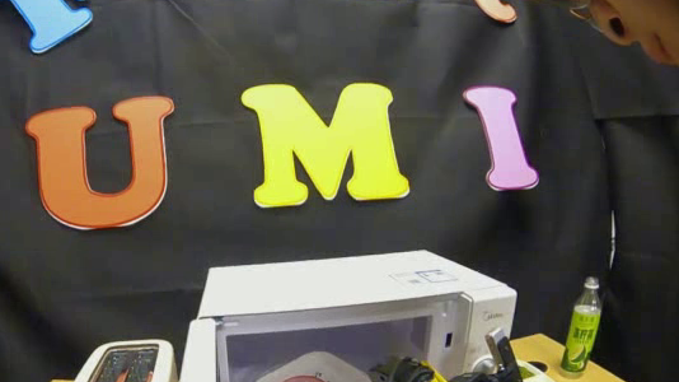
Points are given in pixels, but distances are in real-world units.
The vector from the point at (4, 105) to the point at (317, 289) has a length of 72.3 cm.
Seen from the camera, the point at (317, 289) lies at a depth of 48.0 cm.
The point at (430, 245) lies at roughly 86.8 cm from the camera.
